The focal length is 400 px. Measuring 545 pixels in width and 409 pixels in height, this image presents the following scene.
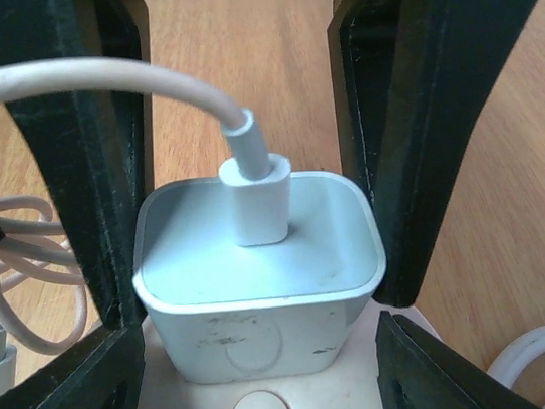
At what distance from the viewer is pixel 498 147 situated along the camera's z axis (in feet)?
0.62

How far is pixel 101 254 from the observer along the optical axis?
0.202 ft

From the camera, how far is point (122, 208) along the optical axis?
0.06m

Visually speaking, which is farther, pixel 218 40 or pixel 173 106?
pixel 218 40

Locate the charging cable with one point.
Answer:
[88,75]

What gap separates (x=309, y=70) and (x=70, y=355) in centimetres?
19.1

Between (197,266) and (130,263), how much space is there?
0.01 meters

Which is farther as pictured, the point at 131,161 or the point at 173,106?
the point at 173,106

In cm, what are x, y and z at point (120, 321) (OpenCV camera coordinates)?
(-2.8, 2.1, 7.1)

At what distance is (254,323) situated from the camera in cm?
6.6

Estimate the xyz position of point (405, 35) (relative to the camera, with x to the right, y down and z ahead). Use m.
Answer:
(0.019, -0.024, 0.056)

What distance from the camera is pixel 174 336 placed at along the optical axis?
6.8cm

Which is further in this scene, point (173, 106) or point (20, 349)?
point (173, 106)

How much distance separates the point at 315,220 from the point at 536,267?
122 mm

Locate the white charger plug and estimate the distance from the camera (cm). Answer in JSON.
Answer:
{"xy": [259, 261], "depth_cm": 6.5}

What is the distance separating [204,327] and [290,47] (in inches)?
8.07

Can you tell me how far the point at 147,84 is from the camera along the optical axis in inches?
1.82

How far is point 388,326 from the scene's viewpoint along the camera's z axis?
0.09m

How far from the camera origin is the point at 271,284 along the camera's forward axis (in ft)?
0.21
